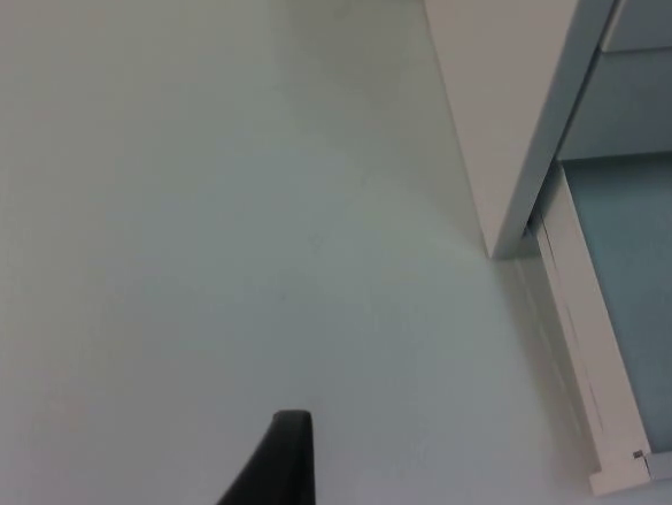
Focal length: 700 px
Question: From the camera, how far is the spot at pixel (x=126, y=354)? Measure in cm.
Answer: ~42.0 centimetres.

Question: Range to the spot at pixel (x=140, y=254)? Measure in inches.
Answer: ~18.1 inches.

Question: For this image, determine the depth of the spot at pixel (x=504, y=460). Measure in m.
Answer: ~0.386 metres.

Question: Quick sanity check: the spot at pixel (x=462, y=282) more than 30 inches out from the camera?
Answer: No.

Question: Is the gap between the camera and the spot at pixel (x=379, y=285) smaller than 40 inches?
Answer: Yes.

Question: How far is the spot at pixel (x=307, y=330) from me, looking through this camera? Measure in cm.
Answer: ~42.8 centimetres.

